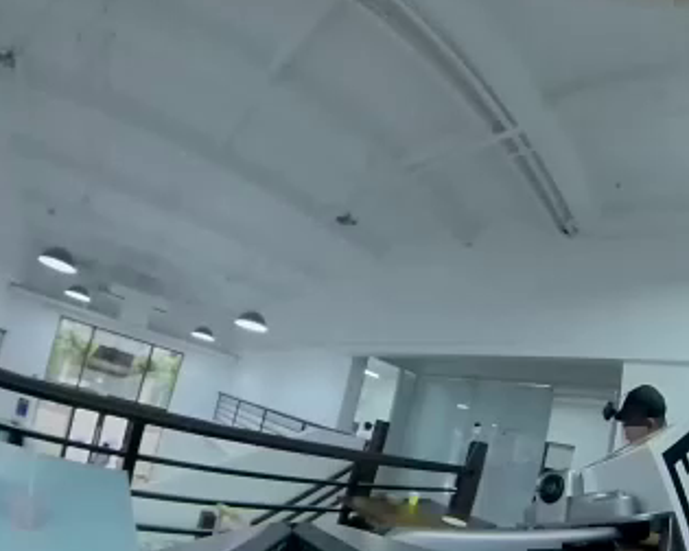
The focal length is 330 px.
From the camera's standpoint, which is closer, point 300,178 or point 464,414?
point 300,178

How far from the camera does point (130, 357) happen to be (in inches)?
234.13

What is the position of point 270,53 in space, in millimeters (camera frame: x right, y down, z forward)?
(-512, -1761, 2422)

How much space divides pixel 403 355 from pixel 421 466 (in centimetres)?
202.1

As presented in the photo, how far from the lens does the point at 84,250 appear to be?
18.495 feet

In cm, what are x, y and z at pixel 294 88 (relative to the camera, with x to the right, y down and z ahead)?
(-37.6, -159.6, 271.5)

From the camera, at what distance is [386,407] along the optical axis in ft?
18.27

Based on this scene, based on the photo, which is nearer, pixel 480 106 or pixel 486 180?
pixel 480 106

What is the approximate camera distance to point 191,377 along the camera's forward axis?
6.25 meters

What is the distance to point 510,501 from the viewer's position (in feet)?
12.41

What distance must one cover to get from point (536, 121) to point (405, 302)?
271.3 centimetres

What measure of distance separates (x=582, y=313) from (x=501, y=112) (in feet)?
6.41

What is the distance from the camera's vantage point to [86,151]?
3.62m

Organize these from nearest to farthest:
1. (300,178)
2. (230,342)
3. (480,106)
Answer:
(480,106) → (300,178) → (230,342)

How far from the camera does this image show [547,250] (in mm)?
3310

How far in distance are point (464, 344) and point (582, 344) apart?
1.23 metres

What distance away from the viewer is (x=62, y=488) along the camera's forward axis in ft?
2.15

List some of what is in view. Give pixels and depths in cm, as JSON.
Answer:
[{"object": "ceiling", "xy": [246, 60], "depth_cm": 249.5}]
